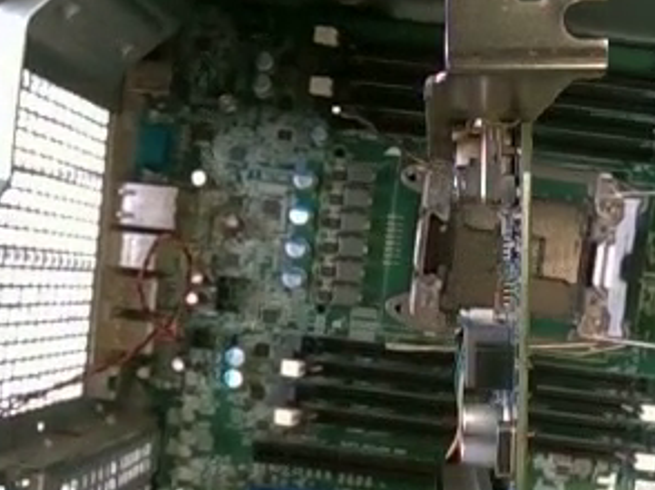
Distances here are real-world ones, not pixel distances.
Length of the straight line joining the spot at pixel (32, 337) and the spot at pixel (96, 348)?
About 5.9 centimeters

Estimate the true distance between the spot at pixel (386, 125) and the spot at pixel (94, 257).
About 12.9 centimeters

From the camera, how far is the spot at pixel (647, 110)?
About 35.4 centimeters

In the actual world, the spot at pixel (63, 422) is how far from the spot at pixel (38, 128)?
About 10.7 centimeters

